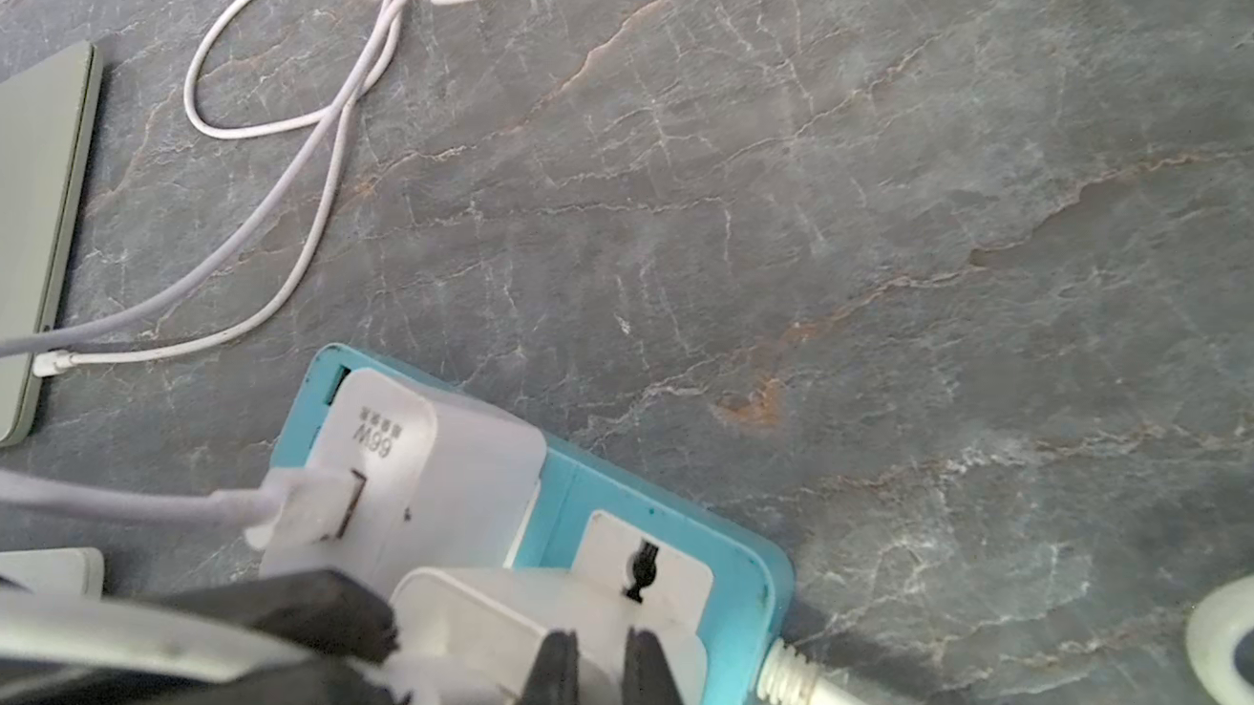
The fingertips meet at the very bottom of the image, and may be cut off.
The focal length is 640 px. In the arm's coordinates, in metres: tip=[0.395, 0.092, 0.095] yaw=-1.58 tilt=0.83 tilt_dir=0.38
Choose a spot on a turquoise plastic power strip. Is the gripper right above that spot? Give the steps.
Turquoise plastic power strip: pixel (578, 486)
Going straight down, the gripper lands at: (684, 627)
Gap right in the picture ≈ -0.026 m
Gap up in the picture ≈ 0.028 m
Picture right, in the arm's axes = (cos(yaw), sin(yaw)) = (cos(-1.58), sin(-1.58)) = (-0.009, -1.000)
Picture up, in the arm's axes = (-sin(yaw), cos(yaw)) = (1.000, -0.009)
Move = gap right × picture right + gap up × picture up = -0.026 × (-0.009, -1.000) + 0.028 × (1.000, -0.009) = (0.028, 0.026) m
Goal = tip + move = (0.395, 0.092) + (0.028, 0.026) = (0.423, 0.118) m
Length of the move = √(0.028² + 0.026²) = 0.038 m
Lined up (within 0.02 m)? 0.038 ≥ 0.02, so no
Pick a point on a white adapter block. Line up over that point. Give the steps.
White adapter block: pixel (444, 459)
Going straight down, the gripper lands at: (684, 627)
Gap right in the picture ≈ -0.043 m
Gap up in the picture ≈ 0.032 m
Picture right, in the arm's axes = (cos(yaw), sin(yaw)) = (cos(-1.58), sin(-1.58)) = (-0.009, -1.000)
Picture up, in the arm's axes = (-sin(yaw), cos(yaw)) = (1.000, -0.009)
Move = gap right × picture right + gap up × picture up = -0.043 × (-0.009, -1.000) + 0.032 × (1.000, -0.009) = (0.032, 0.043) m
Goal = tip + move = (0.395, 0.092) + (0.032, 0.043) = (0.427, 0.135) m
Length of the move = √(0.032² + 0.043²) = 0.054 m
Lined up before the move (within 0.02 m)? 0.054 ≥ 0.02, so no
